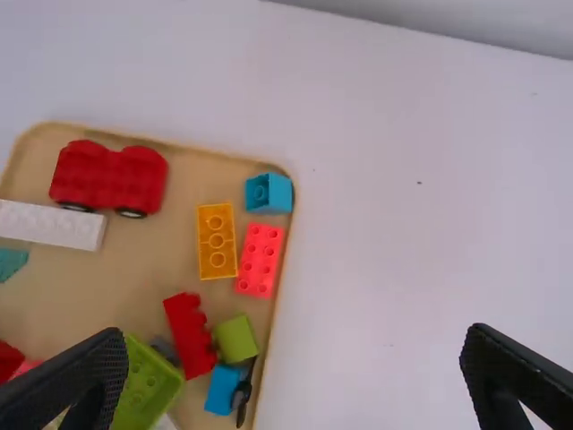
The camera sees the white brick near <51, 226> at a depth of three hundred five millimetres.
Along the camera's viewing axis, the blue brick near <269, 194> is three hundred five millimetres out.
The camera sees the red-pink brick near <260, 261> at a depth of three hundred nine millimetres.
